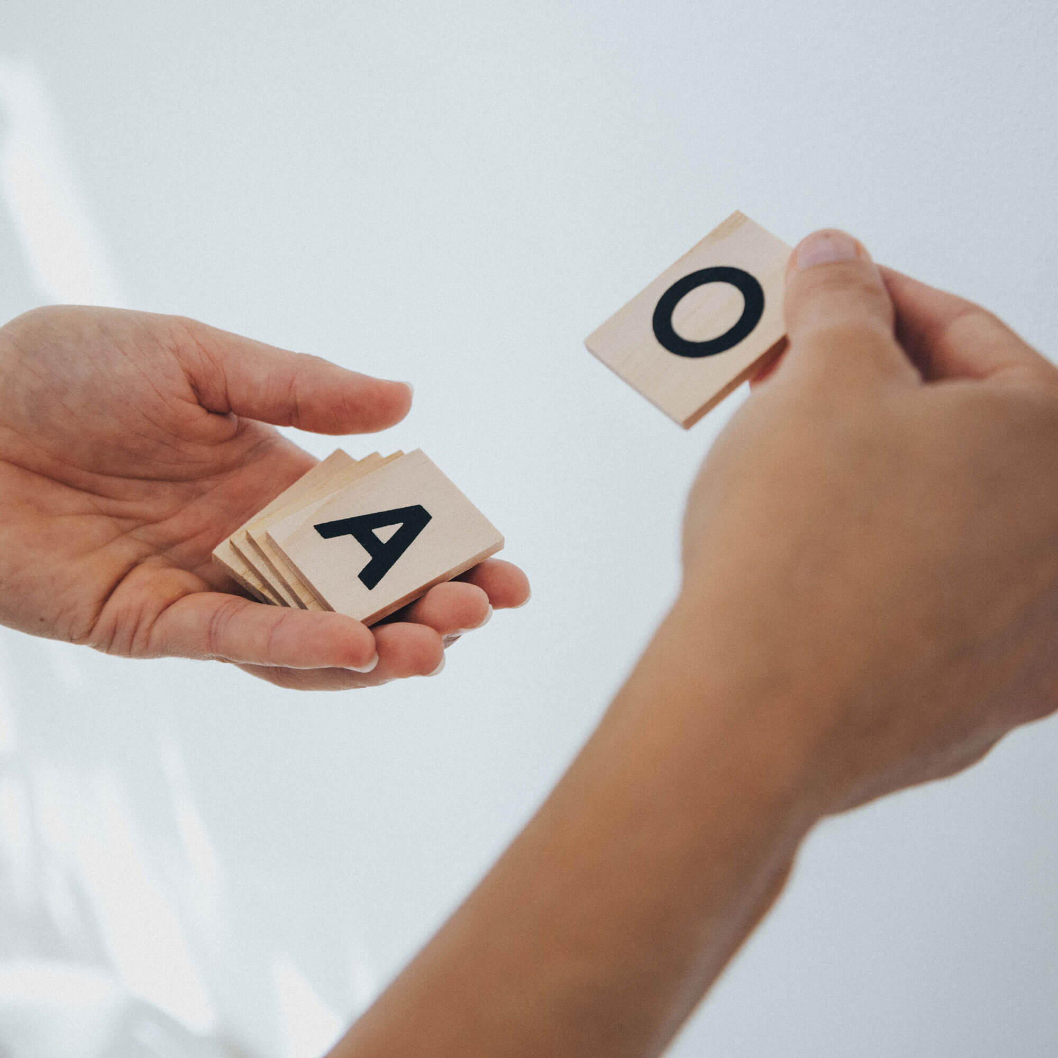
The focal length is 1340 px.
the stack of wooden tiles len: 0.059 metres.
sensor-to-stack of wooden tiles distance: 0.289 metres.
